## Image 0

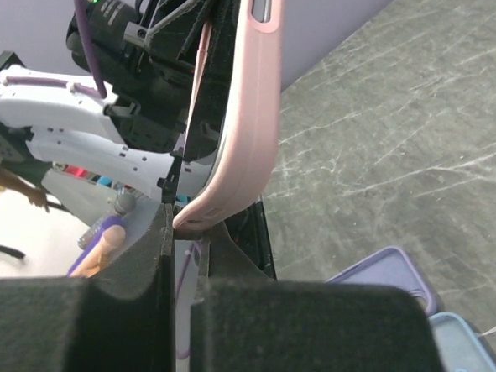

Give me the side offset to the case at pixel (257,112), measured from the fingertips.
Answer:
right 16mm
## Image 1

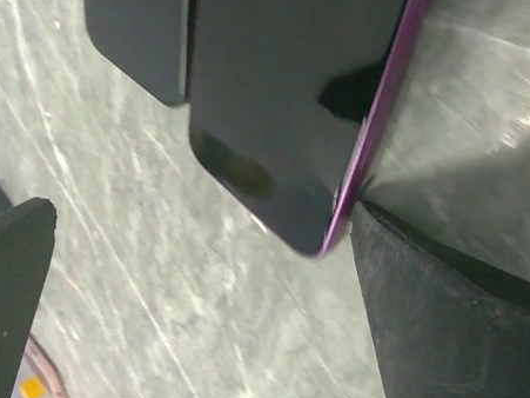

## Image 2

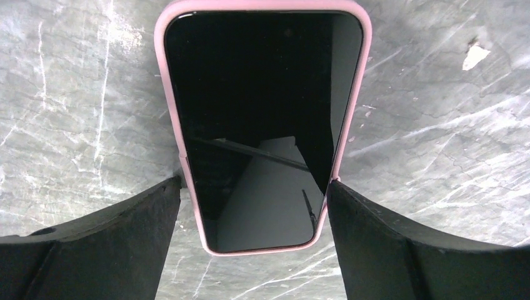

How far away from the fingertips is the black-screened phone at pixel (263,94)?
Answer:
56mm
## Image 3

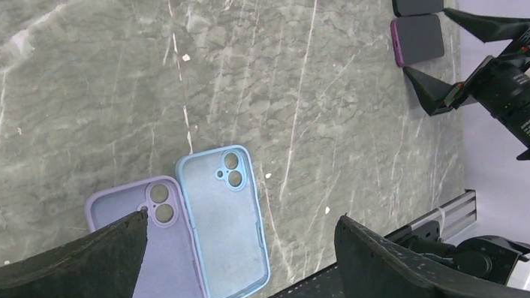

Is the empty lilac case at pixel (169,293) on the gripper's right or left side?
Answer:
left
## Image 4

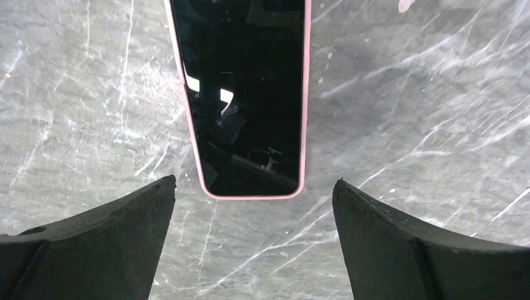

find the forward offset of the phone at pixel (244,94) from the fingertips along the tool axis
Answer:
51mm
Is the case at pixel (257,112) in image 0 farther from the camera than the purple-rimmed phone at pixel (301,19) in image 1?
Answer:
no
